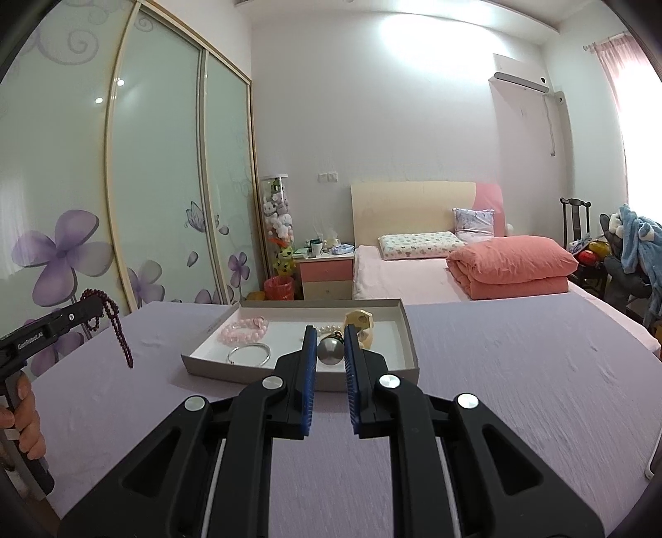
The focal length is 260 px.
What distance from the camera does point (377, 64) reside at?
6.026 feet

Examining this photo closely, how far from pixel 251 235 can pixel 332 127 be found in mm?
1224

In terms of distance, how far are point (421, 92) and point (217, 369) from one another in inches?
101.78

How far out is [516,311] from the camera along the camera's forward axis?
15.81 inches

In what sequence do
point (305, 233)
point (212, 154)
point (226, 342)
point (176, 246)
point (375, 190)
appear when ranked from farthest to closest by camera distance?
point (305, 233) > point (375, 190) > point (212, 154) > point (176, 246) > point (226, 342)

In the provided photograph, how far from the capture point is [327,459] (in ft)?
0.627

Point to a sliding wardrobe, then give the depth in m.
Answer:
[157, 174], 1.038 m

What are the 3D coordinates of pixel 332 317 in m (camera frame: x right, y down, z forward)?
(0.004, 0.090, 0.464)

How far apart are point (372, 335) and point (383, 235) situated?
1921 millimetres

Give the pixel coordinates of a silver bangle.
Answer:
(250, 354)

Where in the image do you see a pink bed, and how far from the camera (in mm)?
[413,277], 1471 mm

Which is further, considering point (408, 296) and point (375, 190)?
point (375, 190)

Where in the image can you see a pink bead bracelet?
[244, 327]

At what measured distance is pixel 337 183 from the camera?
2220 mm

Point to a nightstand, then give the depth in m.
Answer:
(326,272), 2.082 m

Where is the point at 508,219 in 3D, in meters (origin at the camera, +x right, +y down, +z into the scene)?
(1.779, -0.489, 2.083)

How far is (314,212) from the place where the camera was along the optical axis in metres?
2.314

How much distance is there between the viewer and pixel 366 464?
182 millimetres

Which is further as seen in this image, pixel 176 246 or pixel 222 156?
pixel 222 156

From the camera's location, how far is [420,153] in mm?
2051

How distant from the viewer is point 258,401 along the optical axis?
6.3cm

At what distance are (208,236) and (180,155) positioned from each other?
1.864 ft

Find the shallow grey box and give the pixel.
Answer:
(408,331)
